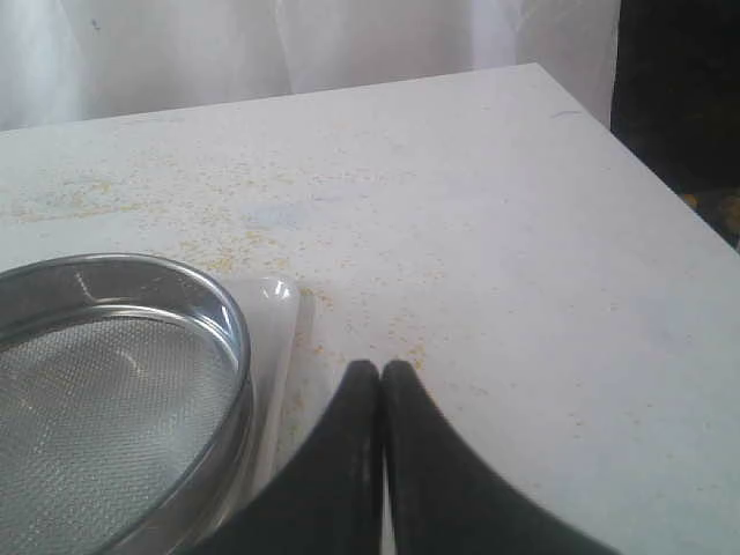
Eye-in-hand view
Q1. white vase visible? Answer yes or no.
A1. No.

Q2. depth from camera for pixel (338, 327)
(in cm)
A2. 36.2 centimeters.

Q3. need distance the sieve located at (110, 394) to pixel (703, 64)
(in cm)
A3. 190.4 centimeters.

